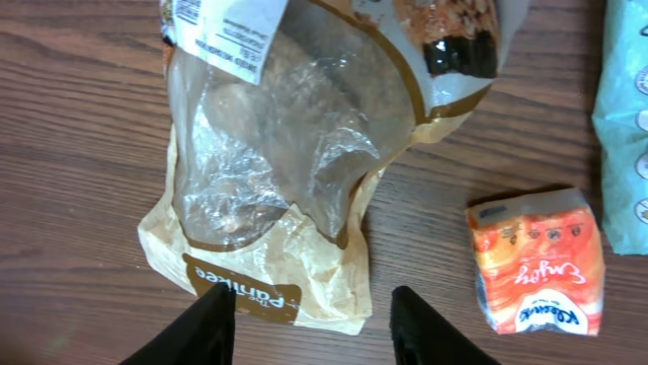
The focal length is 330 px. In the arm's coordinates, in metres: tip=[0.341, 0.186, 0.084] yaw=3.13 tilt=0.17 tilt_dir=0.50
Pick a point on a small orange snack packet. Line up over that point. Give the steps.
Small orange snack packet: at (537, 237)
Where the gripper would land: (338, 207)
Gap right in the picture ≈ 0.087 m
Gap up in the picture ≈ -0.016 m
Picture right, in the arm's axes = (cos(yaw), sin(yaw)) = (cos(3.13), sin(3.13)) = (-1.000, 0.012)
Picture up, in the arm's axes = (-sin(yaw), cos(yaw)) = (-0.012, -1.000)
Move = gap right * picture right + gap up * picture up = 0.087 * (-1.000, 0.012) + (-0.016) * (-0.012, -1.000) = (-0.087, 0.017) m
Target = tip + move = (0.341, 0.186) + (-0.087, 0.017) = (0.254, 0.203) m
Distance to move = sqrt((-0.087)^2 + 0.017^2) = 0.089 m
Lined up before the move (within 0.02 m)? 0.089 >= 0.02, so no
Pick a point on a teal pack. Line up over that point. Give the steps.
Teal pack: at (622, 101)
Where the gripper would land: (338, 207)
Gap right in the picture ≈ 0.108 m
Gap up in the picture ≈ 0.041 m
Picture right, in the arm's axes = (cos(yaw), sin(yaw)) = (cos(3.13), sin(3.13)) = (-1.000, 0.012)
Picture up, in the arm's axes = (-sin(yaw), cos(yaw)) = (-0.012, -1.000)
Move = gap right * picture right + gap up * picture up = 0.108 * (-1.000, 0.012) + 0.041 * (-0.012, -1.000) = (-0.108, -0.040) m
Target = tip + move = (0.341, 0.186) + (-0.108, -0.040) = (0.233, 0.146) m
Distance to move = sqrt((-0.108)^2 + (-0.040)^2) = 0.115 m
Lined up before the move (within 0.02 m)? 0.115 >= 0.02, so no
